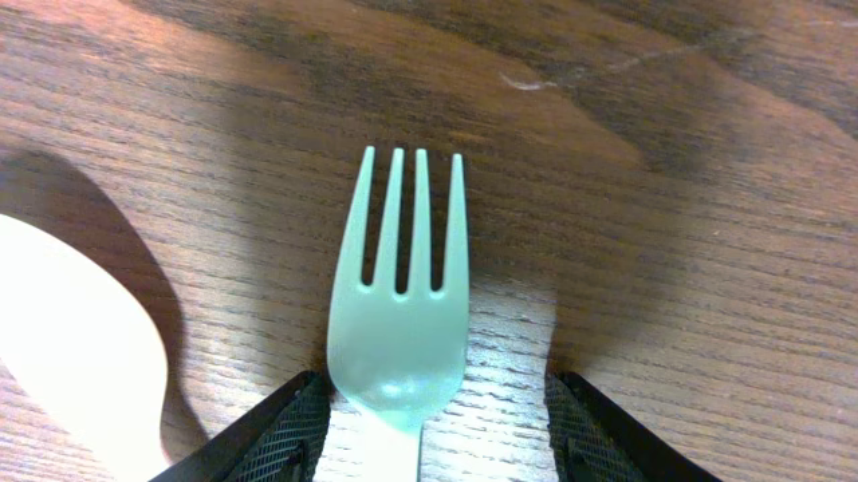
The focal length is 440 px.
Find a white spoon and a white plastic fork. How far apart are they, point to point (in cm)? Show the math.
White spoon: at (82, 347), depth ≈ 8.4 cm
White plastic fork: at (397, 332), depth ≈ 7.8 cm
Gap across the image ≈ 6.2 cm
Depth gap = 8.4 - 7.8 = 0.6 cm
Straight-line distance = sqrt(gap across the image^2 + depth gap^2) = sqrt(6.2^2 + 0.6^2) = 6.2 cm
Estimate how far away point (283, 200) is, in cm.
8.2
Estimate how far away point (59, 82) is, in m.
0.075
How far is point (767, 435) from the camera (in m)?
0.100
